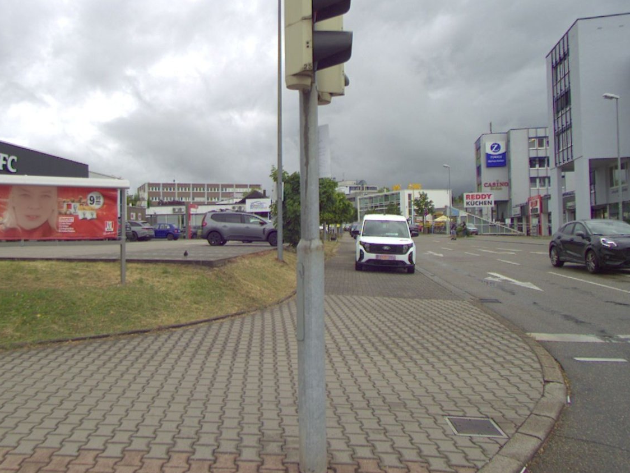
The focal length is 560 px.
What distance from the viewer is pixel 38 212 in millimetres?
7985

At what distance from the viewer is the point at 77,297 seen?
24.7 ft

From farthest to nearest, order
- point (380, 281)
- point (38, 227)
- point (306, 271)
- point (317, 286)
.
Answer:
point (306, 271)
point (380, 281)
point (317, 286)
point (38, 227)

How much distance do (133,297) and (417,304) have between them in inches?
190

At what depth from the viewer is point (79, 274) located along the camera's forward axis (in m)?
9.15

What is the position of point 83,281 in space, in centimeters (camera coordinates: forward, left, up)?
(862, 376, -72)

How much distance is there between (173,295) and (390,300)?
13.0 ft

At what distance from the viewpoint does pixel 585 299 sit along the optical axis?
11164mm

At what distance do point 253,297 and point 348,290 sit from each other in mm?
2694

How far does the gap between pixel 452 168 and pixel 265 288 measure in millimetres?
66925

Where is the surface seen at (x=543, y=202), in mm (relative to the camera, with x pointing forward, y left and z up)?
(76082, -28573, 4240)

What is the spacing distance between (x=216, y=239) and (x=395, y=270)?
10689 millimetres

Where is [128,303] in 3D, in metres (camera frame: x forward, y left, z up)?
(7.65, 2.65, -0.92)

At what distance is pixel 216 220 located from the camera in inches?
1024

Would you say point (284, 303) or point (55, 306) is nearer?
point (55, 306)

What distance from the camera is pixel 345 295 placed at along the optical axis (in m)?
10.7

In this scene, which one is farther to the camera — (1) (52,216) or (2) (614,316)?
(2) (614,316)

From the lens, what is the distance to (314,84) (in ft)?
10.6

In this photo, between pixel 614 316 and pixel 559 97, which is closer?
pixel 614 316

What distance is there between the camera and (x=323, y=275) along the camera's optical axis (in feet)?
49.3

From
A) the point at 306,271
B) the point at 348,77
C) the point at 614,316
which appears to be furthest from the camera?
the point at 306,271

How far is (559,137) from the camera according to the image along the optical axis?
54.1m

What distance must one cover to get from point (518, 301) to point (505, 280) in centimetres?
404
